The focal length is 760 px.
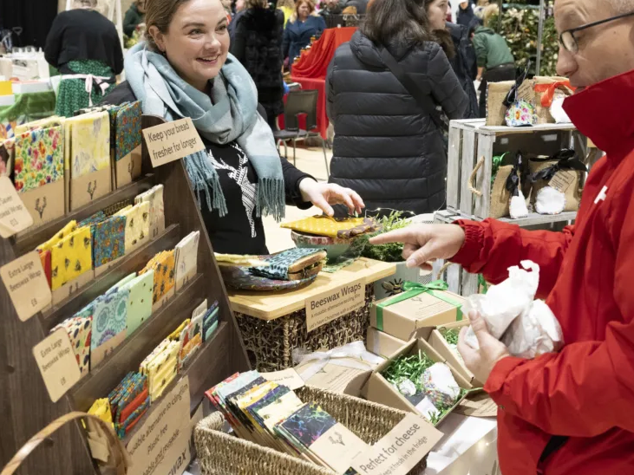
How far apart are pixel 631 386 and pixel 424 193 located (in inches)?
116

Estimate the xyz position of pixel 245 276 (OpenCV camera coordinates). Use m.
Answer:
(-0.17, 0.09, 1.79)

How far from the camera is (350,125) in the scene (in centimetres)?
382

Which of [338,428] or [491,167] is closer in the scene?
[338,428]

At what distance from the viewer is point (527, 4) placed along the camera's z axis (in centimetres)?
1008

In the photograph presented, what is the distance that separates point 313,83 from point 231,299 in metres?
8.23

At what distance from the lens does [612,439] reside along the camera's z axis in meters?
1.13

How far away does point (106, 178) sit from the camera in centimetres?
142

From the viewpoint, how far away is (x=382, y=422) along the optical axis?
1566 millimetres

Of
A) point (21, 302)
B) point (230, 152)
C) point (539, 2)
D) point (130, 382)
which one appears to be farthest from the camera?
point (539, 2)

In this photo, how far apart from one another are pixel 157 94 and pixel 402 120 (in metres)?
1.89

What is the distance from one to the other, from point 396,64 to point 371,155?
0.47 meters

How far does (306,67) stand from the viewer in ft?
33.4

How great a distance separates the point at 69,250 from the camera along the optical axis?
1215mm

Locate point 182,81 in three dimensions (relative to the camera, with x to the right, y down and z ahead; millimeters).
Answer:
(-372, -432, 2118)

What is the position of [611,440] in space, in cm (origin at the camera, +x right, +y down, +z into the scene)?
(44, 31, 113)

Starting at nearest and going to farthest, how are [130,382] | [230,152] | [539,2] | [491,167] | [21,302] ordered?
[21,302], [130,382], [230,152], [491,167], [539,2]

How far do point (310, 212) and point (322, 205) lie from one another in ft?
14.7

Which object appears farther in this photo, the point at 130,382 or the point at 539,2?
the point at 539,2

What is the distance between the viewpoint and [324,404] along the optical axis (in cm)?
162

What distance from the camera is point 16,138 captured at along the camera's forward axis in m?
1.13

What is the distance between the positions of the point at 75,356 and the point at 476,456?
954 millimetres
